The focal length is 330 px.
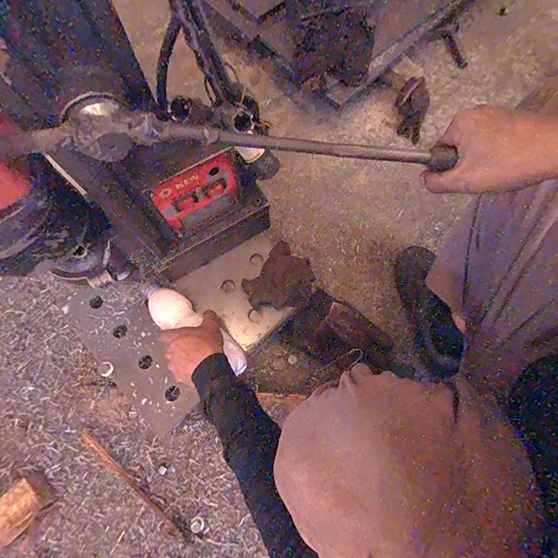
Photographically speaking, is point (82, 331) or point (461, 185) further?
point (82, 331)

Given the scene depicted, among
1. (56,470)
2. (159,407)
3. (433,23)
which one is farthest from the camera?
(433,23)

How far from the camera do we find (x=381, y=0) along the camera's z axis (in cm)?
70.3

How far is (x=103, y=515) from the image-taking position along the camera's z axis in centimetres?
62.8

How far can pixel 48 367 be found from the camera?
700 mm

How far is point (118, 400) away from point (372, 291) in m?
0.57

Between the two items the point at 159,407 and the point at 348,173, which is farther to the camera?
the point at 348,173

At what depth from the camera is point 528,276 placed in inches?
18.64

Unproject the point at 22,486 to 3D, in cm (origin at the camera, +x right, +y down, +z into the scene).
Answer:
(-45.9, 37.1, 59.8)

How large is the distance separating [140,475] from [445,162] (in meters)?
0.72

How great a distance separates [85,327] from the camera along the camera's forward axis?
0.61m

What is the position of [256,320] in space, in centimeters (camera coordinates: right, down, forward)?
(-4.2, 7.7, 61.5)

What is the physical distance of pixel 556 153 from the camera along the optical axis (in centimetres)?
26.7

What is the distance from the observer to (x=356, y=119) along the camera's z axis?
0.87 meters

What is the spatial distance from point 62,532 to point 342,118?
1077 millimetres

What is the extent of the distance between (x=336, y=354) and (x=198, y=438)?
0.32 meters

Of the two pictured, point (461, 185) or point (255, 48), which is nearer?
point (461, 185)

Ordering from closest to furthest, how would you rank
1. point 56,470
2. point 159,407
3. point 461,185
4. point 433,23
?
point 461,185 < point 159,407 < point 56,470 < point 433,23

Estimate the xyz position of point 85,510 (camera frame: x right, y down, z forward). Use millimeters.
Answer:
(-364, 435, 628)

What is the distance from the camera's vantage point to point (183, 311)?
1.851 ft

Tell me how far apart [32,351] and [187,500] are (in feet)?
1.46

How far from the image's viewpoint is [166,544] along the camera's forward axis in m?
0.61

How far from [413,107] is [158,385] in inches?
35.12
